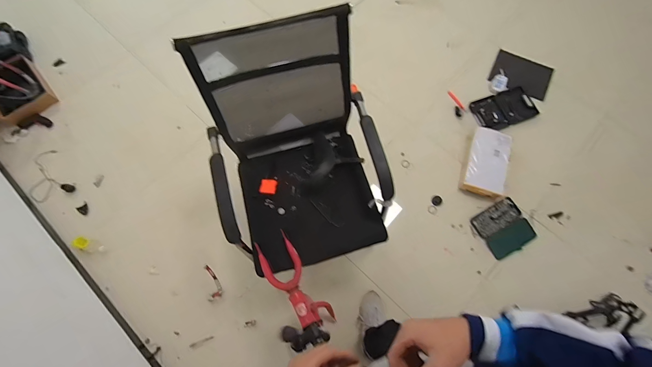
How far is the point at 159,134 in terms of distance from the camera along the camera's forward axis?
64.03 inches

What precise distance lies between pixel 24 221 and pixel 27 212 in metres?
0.079

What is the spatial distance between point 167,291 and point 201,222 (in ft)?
1.145

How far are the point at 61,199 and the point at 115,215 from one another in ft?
0.955

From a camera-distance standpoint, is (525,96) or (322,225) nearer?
(322,225)

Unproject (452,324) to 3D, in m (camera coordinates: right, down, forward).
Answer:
(0.171, 0.190, 0.400)

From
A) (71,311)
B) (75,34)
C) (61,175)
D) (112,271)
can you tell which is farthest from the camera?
(75,34)

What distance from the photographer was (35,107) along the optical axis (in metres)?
1.648

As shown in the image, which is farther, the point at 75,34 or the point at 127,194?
the point at 75,34

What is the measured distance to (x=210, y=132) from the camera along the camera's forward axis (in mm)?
961

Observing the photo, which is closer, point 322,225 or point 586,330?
point 586,330

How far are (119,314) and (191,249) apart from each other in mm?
404

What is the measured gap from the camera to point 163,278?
4.605ft

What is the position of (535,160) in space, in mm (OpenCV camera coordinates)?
(1147, -123, 1621)

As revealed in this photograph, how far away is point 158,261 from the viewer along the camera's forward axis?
144.1cm

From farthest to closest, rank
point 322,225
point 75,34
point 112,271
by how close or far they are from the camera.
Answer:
point 75,34, point 112,271, point 322,225

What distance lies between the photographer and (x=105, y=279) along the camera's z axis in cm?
142.1

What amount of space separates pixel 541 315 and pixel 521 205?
54.90 inches

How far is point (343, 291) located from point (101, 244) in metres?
1.218

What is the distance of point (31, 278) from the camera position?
3.940 feet

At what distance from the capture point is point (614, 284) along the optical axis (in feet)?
4.592

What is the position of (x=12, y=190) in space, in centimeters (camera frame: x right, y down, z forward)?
(-153.5, 3.5, 145.0)

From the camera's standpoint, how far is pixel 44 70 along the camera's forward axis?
1.744 m
